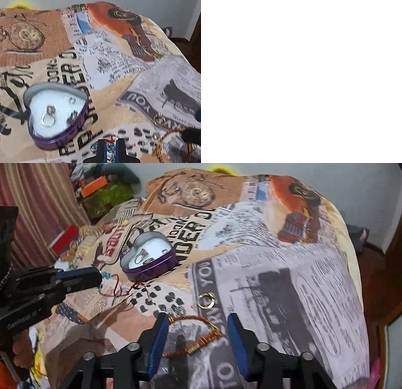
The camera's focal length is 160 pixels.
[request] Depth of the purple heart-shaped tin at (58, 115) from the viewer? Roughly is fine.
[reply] Roughly 22 centimeters.
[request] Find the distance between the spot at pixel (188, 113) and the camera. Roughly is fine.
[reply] The spot at pixel (188, 113) sits about 24 centimeters away.
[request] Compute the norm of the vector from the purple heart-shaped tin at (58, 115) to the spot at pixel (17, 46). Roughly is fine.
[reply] approx 35 centimeters
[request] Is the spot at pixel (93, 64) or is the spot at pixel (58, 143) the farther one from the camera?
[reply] The spot at pixel (93, 64) is further away.
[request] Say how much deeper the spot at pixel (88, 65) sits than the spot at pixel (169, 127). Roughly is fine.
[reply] I'd say 14 centimeters.
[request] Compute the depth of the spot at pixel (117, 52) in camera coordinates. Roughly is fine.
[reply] Somewhere near 39 centimeters.
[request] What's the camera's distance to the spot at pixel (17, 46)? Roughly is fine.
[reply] It's about 46 centimeters away.
